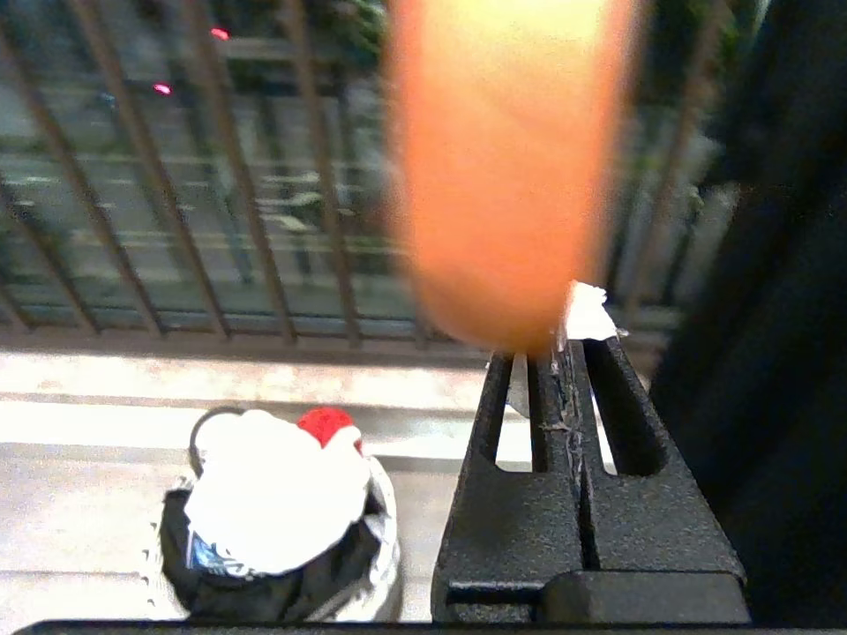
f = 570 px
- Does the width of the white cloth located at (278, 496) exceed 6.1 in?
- yes
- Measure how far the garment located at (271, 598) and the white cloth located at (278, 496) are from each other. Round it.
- It's about 6 in.
